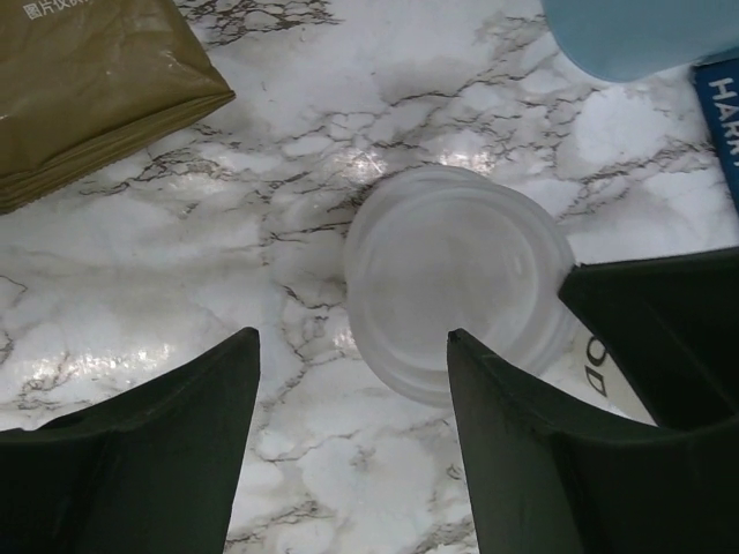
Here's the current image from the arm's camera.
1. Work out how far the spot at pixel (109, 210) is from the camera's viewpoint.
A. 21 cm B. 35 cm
A
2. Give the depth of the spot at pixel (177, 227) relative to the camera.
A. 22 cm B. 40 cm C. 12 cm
A
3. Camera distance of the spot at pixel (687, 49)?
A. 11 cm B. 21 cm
B
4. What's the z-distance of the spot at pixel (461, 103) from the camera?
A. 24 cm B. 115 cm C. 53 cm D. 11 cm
A
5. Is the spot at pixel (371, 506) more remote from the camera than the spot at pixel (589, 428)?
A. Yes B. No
A
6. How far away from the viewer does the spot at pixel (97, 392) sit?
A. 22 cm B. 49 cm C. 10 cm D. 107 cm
A
